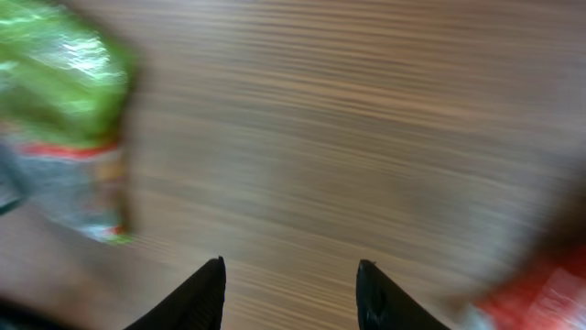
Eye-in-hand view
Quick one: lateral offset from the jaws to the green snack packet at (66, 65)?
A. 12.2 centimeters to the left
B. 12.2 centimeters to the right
A

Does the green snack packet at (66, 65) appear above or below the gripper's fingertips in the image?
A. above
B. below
A

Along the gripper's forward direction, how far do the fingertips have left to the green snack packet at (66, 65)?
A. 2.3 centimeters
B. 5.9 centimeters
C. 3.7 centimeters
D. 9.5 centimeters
D

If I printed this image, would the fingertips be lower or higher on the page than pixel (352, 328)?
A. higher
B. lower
A

